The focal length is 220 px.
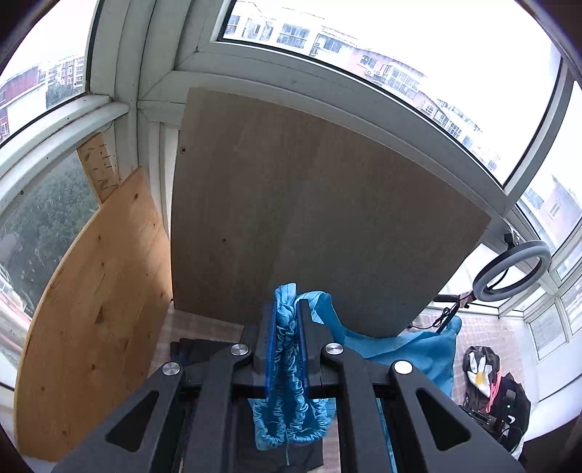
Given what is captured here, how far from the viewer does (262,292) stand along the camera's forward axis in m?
0.43

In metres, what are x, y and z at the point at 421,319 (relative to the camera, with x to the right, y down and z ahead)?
(0.425, 0.240, 0.595)

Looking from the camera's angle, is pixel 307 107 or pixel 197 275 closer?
pixel 307 107

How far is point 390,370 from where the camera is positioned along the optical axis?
6.5 centimetres

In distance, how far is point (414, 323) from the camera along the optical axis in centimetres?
57.9

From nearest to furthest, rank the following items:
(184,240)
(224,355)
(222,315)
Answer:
(224,355) < (184,240) < (222,315)

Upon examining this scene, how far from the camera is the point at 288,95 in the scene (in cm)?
23.6

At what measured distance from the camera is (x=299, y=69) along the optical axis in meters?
0.22

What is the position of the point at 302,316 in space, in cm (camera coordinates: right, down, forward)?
(0.7, 3.5, 10.5)

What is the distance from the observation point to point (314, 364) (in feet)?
0.25

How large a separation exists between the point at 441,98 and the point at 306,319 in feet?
1.31

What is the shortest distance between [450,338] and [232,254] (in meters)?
0.62

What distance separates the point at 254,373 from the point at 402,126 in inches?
13.25

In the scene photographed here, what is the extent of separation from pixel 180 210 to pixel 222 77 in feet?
0.68

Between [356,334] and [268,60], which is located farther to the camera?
[356,334]

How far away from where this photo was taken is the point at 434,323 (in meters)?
0.54

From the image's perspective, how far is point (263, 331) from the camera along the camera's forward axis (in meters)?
0.09

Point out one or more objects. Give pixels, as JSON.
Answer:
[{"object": "pale wooden board", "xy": [95, 309]}, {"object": "grey board", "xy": [309, 218]}, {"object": "ring light", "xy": [511, 271]}]
